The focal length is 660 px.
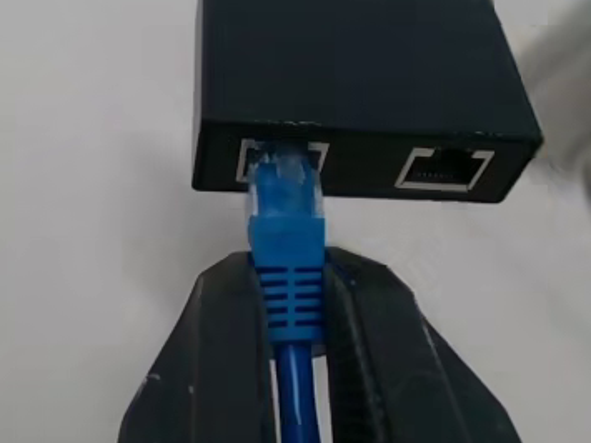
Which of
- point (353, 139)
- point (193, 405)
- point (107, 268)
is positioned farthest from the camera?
point (107, 268)

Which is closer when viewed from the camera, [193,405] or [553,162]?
[193,405]

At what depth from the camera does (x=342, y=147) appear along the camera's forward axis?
0.345 feet

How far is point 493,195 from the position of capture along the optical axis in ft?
0.393

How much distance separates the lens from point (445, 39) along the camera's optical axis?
0.119 m

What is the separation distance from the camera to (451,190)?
0.117 m

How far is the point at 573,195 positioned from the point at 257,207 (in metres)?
0.288

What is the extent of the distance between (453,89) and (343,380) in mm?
57

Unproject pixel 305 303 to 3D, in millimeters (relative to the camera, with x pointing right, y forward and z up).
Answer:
(1, 93, -11)

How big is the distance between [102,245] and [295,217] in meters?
0.094

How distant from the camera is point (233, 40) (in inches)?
4.31

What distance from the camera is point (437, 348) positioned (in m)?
0.074

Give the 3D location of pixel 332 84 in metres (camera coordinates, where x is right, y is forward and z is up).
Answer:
(0.006, 0.107, 0.022)

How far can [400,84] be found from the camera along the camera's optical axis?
0.110m

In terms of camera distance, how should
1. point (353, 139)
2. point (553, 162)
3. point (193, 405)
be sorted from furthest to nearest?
point (553, 162), point (353, 139), point (193, 405)

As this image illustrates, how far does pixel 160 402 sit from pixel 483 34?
0.294 ft

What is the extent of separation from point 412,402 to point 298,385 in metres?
0.023

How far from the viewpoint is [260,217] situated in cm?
9.7

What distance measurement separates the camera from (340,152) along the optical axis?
0.349 feet

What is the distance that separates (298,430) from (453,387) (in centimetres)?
2.3

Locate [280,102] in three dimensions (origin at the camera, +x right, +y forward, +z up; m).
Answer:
(-0.002, 0.103, 0.018)

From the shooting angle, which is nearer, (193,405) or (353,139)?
(193,405)
